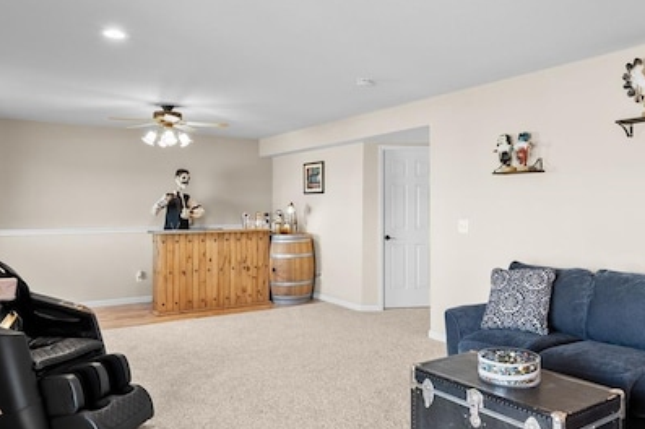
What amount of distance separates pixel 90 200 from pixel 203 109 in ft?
7.20

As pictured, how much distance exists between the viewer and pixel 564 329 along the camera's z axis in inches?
128

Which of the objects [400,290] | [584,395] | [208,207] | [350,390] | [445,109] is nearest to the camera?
[584,395]

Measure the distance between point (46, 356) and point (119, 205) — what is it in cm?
435

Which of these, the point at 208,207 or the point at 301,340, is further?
the point at 208,207

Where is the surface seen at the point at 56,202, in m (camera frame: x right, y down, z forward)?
(-3.07, -0.15, 6.70)

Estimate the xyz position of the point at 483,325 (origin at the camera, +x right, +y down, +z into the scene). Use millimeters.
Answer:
(1033, 712, 3440)

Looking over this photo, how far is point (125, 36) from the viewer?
332 centimetres

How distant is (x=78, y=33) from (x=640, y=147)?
3428 millimetres

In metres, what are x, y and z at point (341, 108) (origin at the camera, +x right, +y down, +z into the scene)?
(0.20, -1.05, 5.42)

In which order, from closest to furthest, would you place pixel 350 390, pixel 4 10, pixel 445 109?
pixel 4 10 → pixel 350 390 → pixel 445 109

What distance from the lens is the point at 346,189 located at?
256 inches

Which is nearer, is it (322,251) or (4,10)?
(4,10)

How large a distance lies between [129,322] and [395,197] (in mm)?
3171

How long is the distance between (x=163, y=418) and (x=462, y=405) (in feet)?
6.01

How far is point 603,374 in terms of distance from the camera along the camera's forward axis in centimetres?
250

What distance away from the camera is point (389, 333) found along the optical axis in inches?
202

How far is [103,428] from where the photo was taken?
277 cm

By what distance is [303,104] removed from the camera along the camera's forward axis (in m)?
5.29

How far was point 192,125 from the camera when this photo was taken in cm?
559

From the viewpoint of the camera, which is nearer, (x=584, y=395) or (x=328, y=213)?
(x=584, y=395)

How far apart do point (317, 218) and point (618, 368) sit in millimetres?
4875

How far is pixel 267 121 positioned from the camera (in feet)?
20.5
